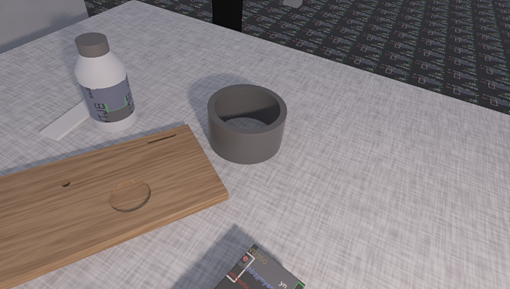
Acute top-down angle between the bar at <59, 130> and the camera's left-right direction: 69 deg
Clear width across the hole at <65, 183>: 0.8 cm
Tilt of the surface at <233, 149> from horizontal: 90 deg
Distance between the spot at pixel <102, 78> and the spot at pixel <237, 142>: 15.6 cm
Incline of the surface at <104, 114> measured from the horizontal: 90 deg
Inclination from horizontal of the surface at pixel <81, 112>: 0 deg
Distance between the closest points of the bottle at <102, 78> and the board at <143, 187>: 3.3 cm
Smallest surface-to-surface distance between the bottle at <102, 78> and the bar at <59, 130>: 0.5 cm
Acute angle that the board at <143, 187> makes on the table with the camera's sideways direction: 29 deg
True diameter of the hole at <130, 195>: 3.8 cm
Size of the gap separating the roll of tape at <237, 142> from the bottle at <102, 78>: 9.5 cm
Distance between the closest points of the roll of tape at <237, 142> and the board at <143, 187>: 1.4 cm
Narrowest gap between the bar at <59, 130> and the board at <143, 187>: 4.4 cm
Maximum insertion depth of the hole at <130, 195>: 0.5 cm
